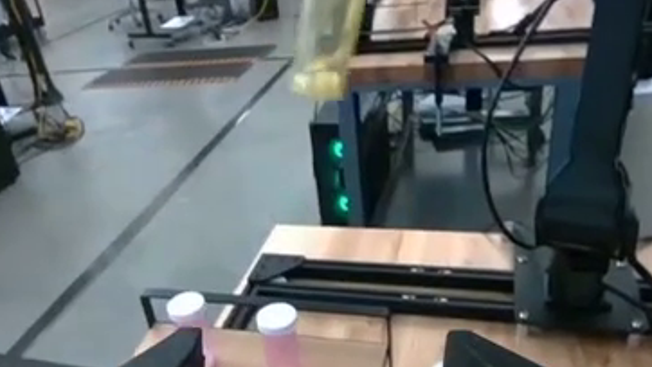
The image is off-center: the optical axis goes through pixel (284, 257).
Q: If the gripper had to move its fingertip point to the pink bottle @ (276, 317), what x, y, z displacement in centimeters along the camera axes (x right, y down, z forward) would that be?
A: [-1.4, 2.1, 27.0]
